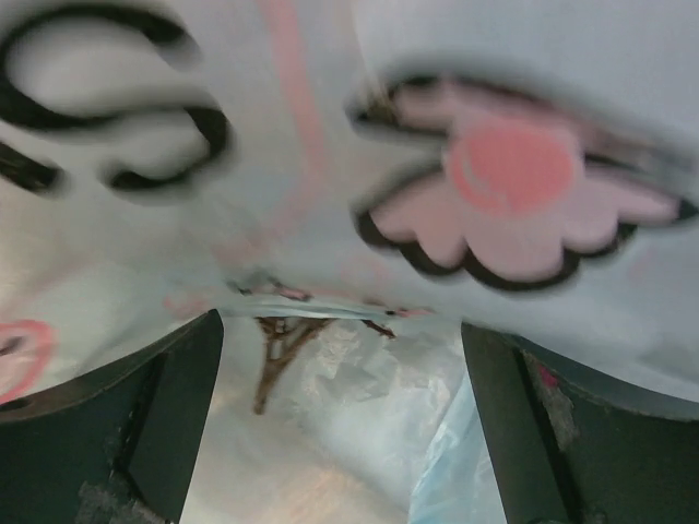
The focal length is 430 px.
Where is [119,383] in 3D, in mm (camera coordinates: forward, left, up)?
(86, 46, -24)

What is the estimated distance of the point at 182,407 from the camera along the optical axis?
0.372 ft

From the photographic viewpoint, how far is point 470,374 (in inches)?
5.60

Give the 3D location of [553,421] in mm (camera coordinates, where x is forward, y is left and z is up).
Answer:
(86, -42, -32)

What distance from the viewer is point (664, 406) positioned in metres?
0.069

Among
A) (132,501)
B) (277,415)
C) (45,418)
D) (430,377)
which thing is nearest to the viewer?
(45,418)

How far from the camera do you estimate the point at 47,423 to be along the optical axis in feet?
0.208

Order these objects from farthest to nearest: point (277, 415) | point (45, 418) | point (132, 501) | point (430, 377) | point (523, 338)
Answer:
point (277, 415)
point (430, 377)
point (523, 338)
point (132, 501)
point (45, 418)

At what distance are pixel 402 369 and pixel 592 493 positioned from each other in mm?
97

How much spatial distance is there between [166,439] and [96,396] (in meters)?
0.031

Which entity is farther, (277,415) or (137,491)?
(277,415)

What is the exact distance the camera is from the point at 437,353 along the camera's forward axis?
16.4cm

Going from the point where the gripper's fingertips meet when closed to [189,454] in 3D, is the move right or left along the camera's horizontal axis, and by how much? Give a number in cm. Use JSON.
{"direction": "left", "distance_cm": 4.2}

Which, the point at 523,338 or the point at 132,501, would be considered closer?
the point at 132,501

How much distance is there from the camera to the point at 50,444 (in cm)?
6.3

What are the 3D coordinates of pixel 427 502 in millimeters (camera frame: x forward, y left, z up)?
(172, -33, -98)

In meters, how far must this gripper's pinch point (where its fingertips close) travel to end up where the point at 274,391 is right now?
0.059

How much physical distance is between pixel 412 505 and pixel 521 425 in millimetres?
96

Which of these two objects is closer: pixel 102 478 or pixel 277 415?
pixel 102 478

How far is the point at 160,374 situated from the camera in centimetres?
10.0

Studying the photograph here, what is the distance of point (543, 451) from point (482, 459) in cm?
8.2

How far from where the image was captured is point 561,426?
8.2 cm

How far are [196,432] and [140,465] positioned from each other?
3.4cm

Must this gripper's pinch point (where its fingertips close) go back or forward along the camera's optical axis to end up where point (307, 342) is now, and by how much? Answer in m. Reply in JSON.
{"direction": "forward", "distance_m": 0.025}

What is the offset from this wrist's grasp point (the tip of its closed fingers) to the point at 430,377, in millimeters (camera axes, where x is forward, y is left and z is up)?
(16, -34, -23)

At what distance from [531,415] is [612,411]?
1.18 inches

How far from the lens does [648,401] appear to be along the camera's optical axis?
73mm
